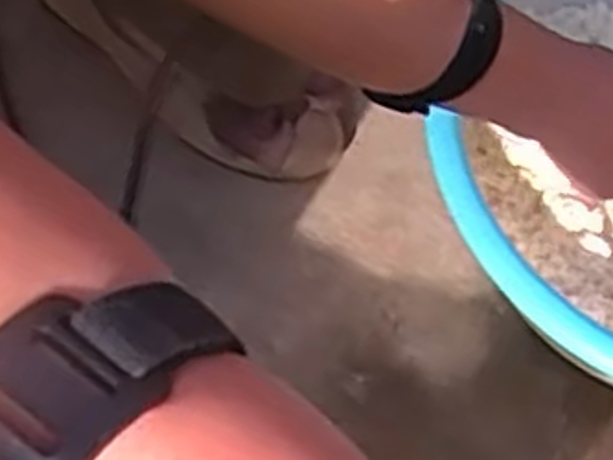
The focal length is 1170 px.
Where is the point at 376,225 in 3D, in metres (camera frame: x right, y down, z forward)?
(0.047, -0.003, 0.785)

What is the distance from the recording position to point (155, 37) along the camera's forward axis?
0.781 metres

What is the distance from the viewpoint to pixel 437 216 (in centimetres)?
78.9

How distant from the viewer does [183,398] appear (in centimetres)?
26.8

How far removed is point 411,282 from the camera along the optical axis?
75.9cm

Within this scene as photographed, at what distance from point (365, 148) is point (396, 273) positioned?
10.2 cm

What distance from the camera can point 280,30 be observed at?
514 mm

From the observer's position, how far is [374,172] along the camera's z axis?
2.653ft

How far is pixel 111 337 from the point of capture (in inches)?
10.63

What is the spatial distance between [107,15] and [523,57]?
0.325 metres

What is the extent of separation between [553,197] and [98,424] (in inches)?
18.86

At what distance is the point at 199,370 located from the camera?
27.6 cm

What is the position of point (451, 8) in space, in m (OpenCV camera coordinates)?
(0.064, -0.099, 0.516)

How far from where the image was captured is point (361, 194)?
2.616 feet

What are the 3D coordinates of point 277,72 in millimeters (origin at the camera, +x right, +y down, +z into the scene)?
(-17, -100, 762)
